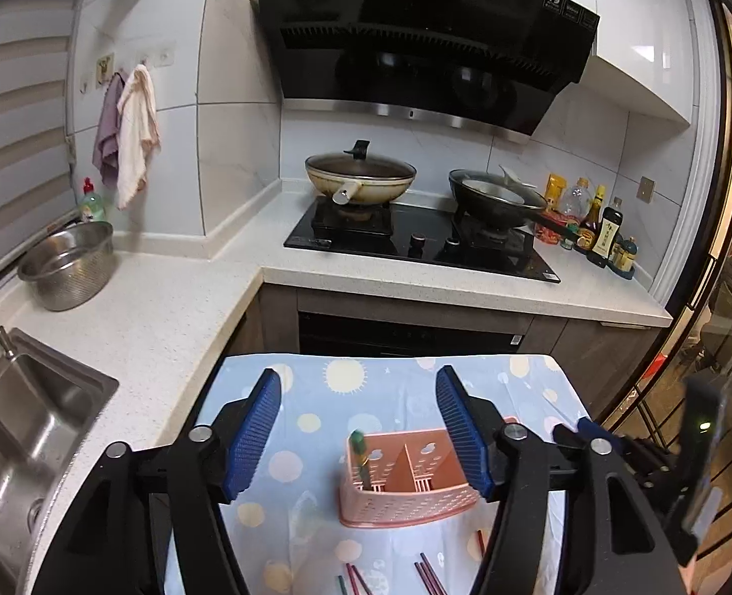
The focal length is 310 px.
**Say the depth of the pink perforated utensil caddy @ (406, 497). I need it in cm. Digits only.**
23.2

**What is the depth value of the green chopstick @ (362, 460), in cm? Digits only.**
26.7

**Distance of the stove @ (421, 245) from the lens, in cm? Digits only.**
77.4

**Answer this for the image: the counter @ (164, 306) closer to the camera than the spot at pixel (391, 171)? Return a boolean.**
True

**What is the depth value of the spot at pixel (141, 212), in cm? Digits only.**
59.3

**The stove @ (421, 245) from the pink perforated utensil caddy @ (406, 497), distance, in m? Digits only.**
0.632

